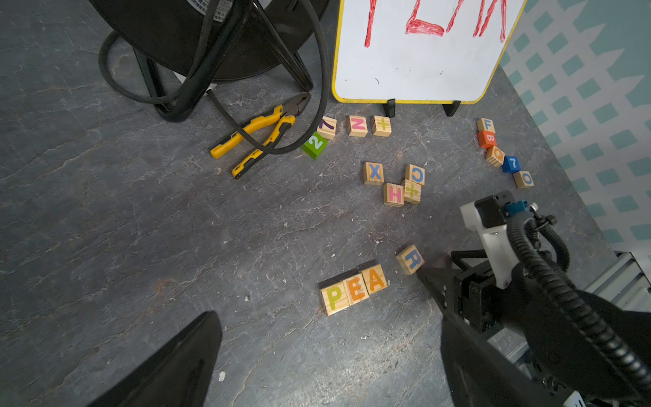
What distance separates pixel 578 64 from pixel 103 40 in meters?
0.89

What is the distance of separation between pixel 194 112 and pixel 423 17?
1.184 ft

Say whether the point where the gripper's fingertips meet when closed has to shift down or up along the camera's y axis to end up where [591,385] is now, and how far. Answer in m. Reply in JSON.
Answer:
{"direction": "down", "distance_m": 0.062}

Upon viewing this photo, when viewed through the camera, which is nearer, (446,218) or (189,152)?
(189,152)

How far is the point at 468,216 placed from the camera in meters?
0.27

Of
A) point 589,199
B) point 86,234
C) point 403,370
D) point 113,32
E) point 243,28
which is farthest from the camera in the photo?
point 589,199

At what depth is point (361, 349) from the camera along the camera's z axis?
0.28 m

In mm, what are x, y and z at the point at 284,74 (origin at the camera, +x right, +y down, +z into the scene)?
(-74, -194, 381)

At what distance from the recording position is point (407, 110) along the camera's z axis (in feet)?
1.44

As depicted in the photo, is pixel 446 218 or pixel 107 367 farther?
pixel 446 218

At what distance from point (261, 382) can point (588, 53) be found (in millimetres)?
821

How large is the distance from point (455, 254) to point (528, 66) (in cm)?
55.4

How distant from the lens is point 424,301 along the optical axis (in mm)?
327

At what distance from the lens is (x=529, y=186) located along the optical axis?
0.46m

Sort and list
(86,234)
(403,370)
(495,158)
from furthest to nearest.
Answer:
(495,158) > (403,370) > (86,234)

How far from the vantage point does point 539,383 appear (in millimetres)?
334

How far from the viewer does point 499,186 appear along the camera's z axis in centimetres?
44.7

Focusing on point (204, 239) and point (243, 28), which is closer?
point (243, 28)

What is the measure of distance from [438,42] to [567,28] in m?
0.39

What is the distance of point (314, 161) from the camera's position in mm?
348

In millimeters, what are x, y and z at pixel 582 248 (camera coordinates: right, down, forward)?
(517, 98, 461)

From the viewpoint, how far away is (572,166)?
54.6 cm

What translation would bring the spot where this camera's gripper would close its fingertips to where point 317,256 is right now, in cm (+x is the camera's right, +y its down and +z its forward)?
(-1.4, 2.4, 20.9)

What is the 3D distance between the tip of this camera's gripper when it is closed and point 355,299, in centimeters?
20.6

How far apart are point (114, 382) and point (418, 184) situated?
16.77 inches

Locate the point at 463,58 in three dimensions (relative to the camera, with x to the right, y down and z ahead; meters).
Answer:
(0.241, -0.233, 0.405)

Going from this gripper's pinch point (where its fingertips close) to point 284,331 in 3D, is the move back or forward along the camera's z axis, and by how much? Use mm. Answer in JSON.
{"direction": "forward", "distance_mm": 171}
